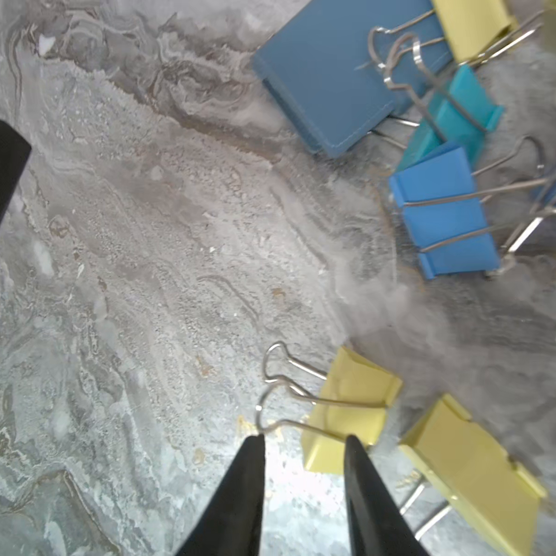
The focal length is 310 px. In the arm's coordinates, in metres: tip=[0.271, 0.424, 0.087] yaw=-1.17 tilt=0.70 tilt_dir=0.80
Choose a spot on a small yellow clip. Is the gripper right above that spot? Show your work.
Small yellow clip: at (351, 414)
Spot straight below the gripper: (337, 414)
Error right in the image ≈ 0.005 m
Error up in the image ≈ -0.001 m
Image right, in the arm's axes = (cos(yaw), sin(yaw)) = (cos(-1.17), sin(-1.17)) = (0.390, -0.921)
Image up, in the arm's axes = (-sin(yaw), cos(yaw)) = (0.921, 0.390)
Move = error right × image right + error up × image up = 0.005 × (0.390, -0.921) + (-0.001) × (0.921, 0.390) = (0.001, -0.005) m
Target = tip + move = (0.271, 0.424) + (0.001, -0.005) = (0.272, 0.419) m
Length of the move = √(0.001² + (-0.005)²) = 0.005 m
Lined up (within 0.02 m)? 0.005 < 0.02, so yes
